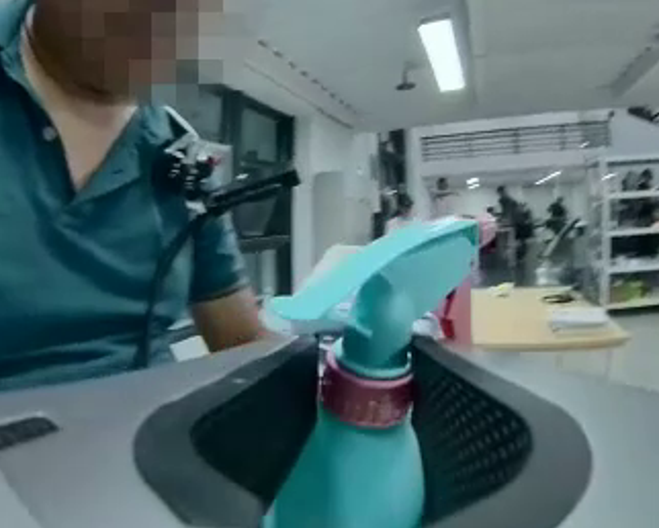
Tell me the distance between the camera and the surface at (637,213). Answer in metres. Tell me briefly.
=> The depth is 2.61m.
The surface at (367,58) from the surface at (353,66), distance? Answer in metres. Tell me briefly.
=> Close to 0.22m.
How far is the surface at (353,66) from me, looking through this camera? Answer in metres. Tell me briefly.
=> 2.70m, roughly.
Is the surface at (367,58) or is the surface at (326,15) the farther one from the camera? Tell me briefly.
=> I think the surface at (367,58).
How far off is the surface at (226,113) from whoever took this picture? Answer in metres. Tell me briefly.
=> Somewhere near 2.90m.
